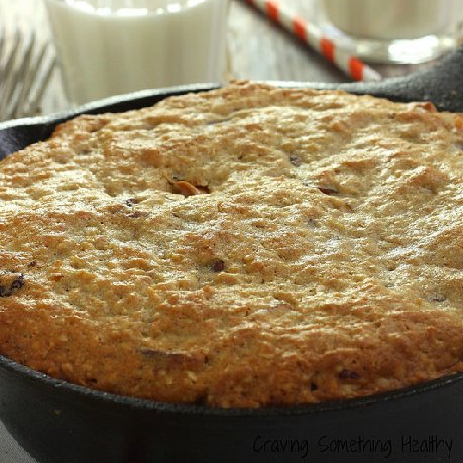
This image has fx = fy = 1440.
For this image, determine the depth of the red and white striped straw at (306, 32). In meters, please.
0.624 m.

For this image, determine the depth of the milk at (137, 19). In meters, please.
0.556 m.

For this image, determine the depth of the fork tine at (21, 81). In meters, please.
0.559 m.

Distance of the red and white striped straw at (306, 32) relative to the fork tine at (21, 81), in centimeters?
13.2 cm.

